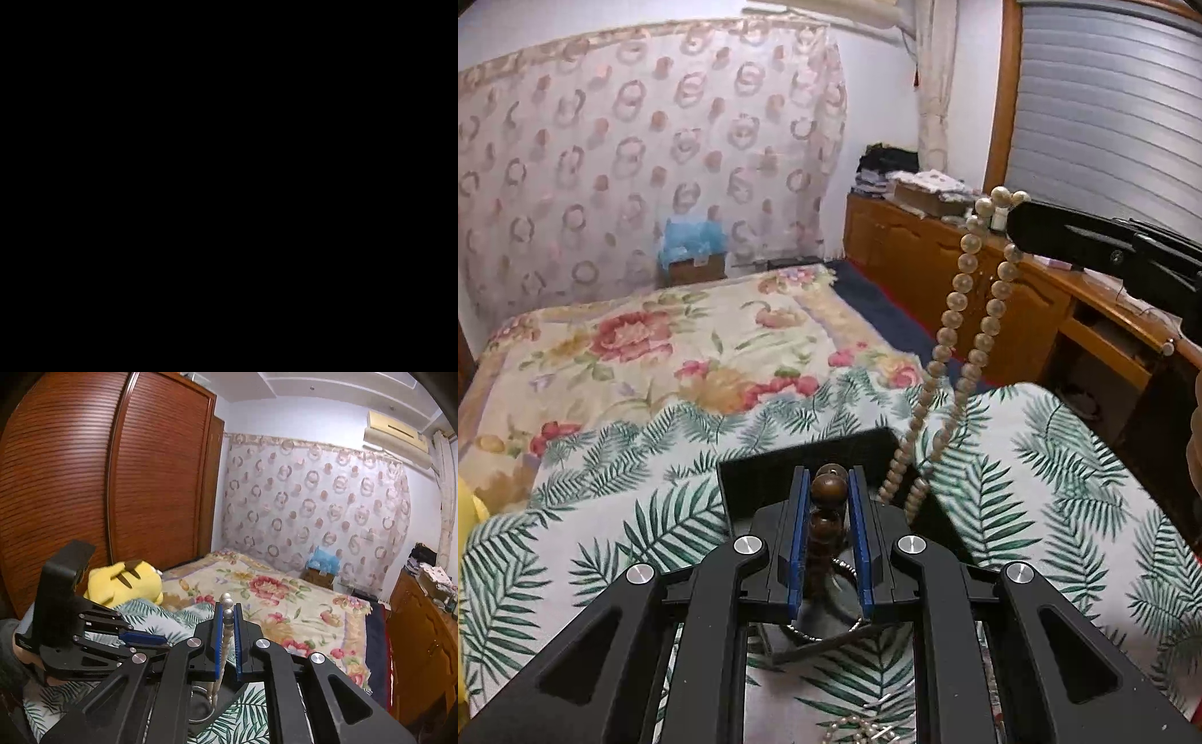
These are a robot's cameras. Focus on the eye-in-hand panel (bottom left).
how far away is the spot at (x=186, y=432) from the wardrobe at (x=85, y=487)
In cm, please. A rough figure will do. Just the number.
74

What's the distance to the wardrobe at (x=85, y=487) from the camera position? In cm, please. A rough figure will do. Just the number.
58

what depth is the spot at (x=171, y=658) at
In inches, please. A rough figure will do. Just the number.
3

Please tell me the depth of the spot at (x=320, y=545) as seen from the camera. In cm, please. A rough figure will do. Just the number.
179

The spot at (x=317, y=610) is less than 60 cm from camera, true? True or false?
False.

